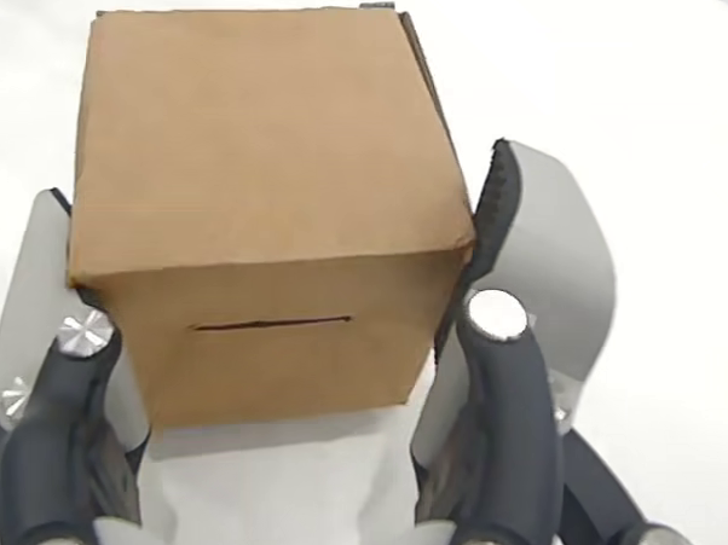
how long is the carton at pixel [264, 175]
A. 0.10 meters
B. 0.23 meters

A

